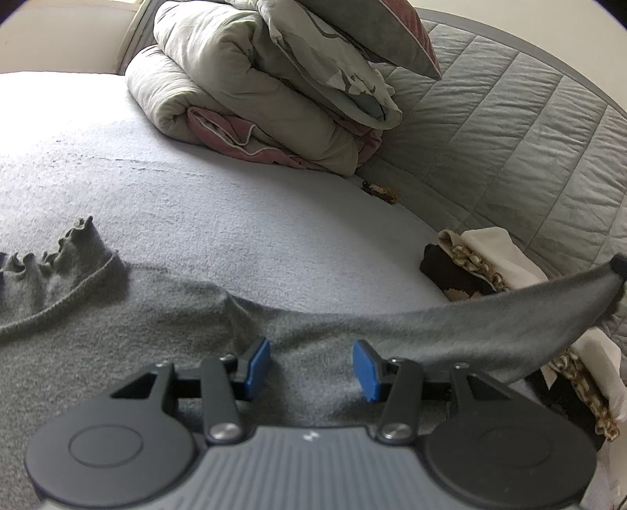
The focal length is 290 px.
Input: How far apart, point to point, are the spot at pixel <464, 282> and the spot at pixel <368, 203> (centimetres)? No need to be exact. Digits only.
Output: 26
Input: Of the spot at pixel <122, 207> and the spot at pixel <464, 282>, which has the smaller depth?
Output: spot at pixel <122, 207>
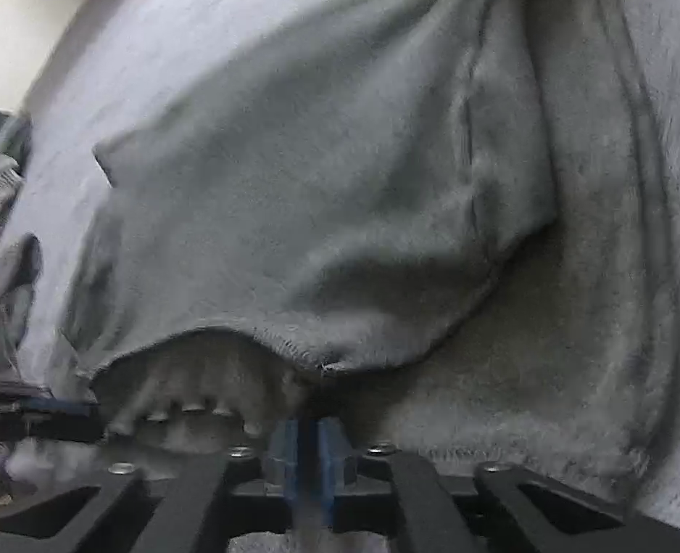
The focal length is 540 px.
Input: How far apart, point to point, are the spot at pixel <89, 404> and the spot at pixel <584, 464> (centimetres)? No need to be exact. Digits only.
Output: 25
Input: Of the spot at pixel <624, 294> and the spot at pixel <89, 404>, which has the smaller depth?
Output: spot at pixel <624, 294>
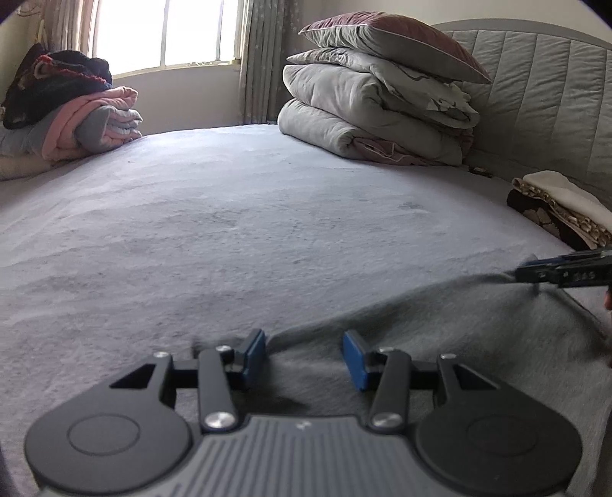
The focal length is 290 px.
Input: How far apart, point to point, are the spot at pixel <501, 258> and the spot at pixel <465, 59> (centimetres)? No need to be exact. Digits only.
Output: 62
Input: Of the spot at pixel <501, 258> and the spot at pixel <528, 356>, which has the smaller depth?
Output: spot at pixel <528, 356>
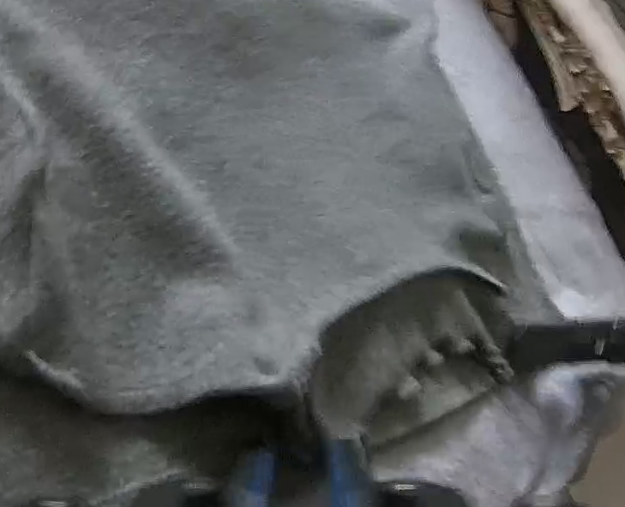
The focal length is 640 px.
Input: How far apart, point to point, are the spot at pixel <387, 300> and the spot at pixel <231, 350> (centimetres)? No need to be exact. Digits only.
Output: 8
Input: Of the spot at pixel <81, 253> and the spot at pixel <387, 300>, which has the smaller depth?
Output: spot at pixel <81, 253>
